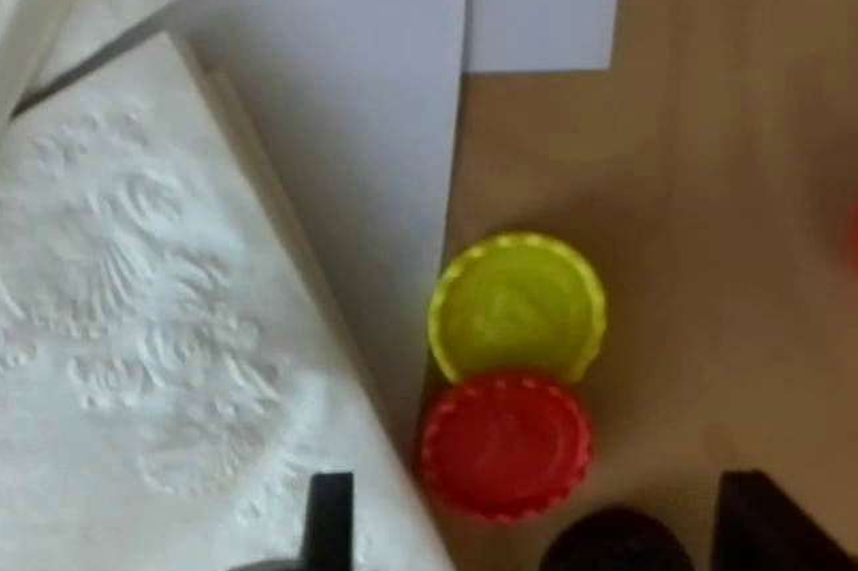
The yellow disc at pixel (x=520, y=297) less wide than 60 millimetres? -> yes
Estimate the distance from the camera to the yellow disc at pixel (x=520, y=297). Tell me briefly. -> It's about 175 millimetres away.
